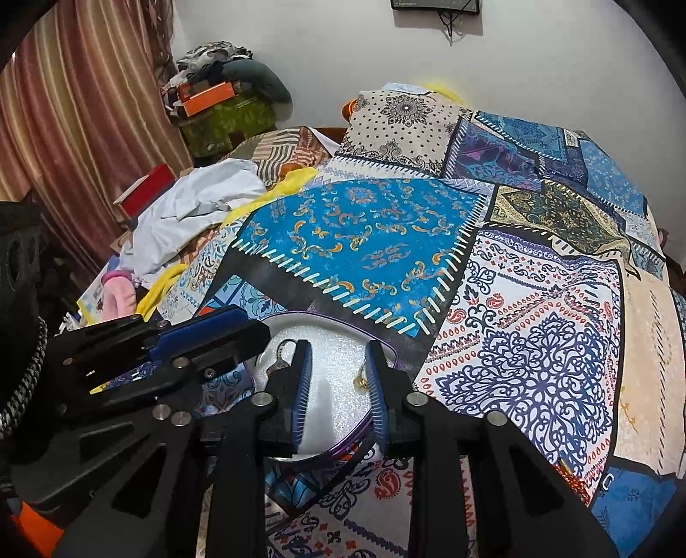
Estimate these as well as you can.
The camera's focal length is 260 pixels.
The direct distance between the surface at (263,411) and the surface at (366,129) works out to 54.2cm.
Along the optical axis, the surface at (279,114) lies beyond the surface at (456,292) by 125.2cm.
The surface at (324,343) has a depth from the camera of 17.2cm.
